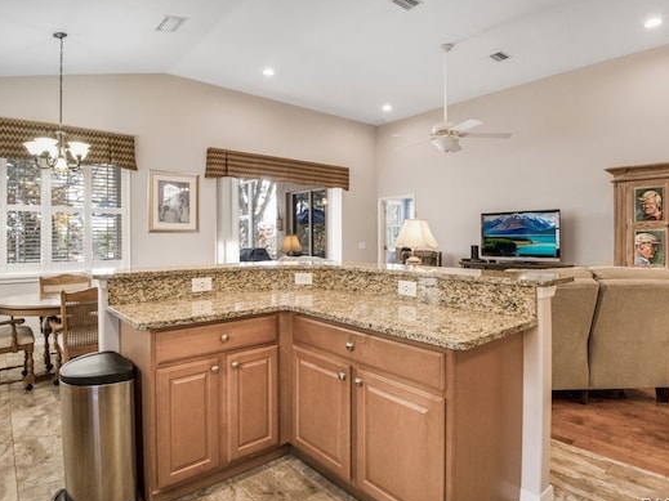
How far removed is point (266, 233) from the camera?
980 centimetres

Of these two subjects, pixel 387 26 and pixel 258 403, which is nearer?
pixel 258 403

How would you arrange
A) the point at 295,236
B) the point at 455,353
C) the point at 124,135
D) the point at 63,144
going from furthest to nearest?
1. the point at 295,236
2. the point at 124,135
3. the point at 63,144
4. the point at 455,353

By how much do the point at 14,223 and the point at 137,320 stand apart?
3900mm

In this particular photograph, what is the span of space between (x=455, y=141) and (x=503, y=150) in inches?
79.1

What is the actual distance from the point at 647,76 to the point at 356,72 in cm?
346

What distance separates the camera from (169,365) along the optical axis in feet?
6.26

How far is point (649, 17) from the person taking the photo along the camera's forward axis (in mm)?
4219

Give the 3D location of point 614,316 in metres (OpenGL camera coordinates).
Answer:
(2.12, -0.50, -3.20)

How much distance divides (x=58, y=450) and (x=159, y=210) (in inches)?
138

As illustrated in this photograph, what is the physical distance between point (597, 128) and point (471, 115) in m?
1.80

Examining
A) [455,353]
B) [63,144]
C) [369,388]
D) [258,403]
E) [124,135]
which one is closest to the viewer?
[455,353]

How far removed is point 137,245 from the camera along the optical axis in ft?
17.4

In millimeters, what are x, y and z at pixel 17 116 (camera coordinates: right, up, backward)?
(-3503, 1480, -4492)

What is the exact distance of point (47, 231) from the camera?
4.79 meters

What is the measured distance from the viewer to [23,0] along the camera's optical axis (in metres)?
3.01

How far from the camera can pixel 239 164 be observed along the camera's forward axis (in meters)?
6.10

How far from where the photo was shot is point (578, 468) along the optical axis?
92.2 inches

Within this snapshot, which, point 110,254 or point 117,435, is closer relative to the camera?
point 117,435

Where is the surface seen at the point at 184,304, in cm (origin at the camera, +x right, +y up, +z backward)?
(-83, -30, -229)

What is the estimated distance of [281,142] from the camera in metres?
6.67

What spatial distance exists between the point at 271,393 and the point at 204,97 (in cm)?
480
